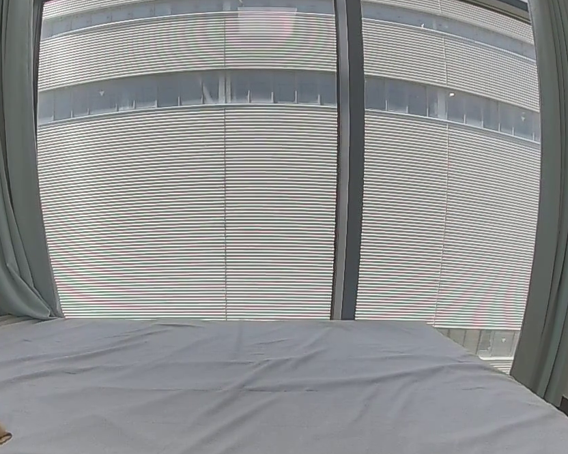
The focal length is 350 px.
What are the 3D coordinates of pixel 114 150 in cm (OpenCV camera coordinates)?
(-72.2, -36.9, 148.5)

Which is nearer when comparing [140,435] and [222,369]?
[140,435]

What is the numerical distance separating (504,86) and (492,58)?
0.150m

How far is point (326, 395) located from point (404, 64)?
146.5 centimetres

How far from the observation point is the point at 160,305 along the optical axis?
58.73 inches

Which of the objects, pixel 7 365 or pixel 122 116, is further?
pixel 122 116

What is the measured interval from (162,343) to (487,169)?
5.177 ft

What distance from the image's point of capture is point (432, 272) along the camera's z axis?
5.107 feet

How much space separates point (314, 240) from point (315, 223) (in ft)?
0.249

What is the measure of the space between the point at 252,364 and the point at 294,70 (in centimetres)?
130.5

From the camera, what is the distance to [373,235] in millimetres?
1531

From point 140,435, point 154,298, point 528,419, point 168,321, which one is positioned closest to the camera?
point 140,435

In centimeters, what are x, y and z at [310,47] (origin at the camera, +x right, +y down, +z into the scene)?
(13.6, -83.1, 164.5)

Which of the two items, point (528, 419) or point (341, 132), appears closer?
point (528, 419)

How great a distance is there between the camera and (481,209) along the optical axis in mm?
1583

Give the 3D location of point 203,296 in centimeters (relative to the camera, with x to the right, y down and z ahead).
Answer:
(-35.5, 30.1, 152.7)

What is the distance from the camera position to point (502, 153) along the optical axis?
160.3 centimetres

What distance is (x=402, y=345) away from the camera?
1144 millimetres

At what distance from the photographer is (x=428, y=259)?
155.5cm

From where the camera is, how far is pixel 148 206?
59.06 inches

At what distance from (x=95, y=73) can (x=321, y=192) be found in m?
1.146

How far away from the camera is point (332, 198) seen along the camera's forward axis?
64.53 inches

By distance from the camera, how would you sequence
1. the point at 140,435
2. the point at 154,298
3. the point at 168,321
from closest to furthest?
the point at 140,435, the point at 168,321, the point at 154,298
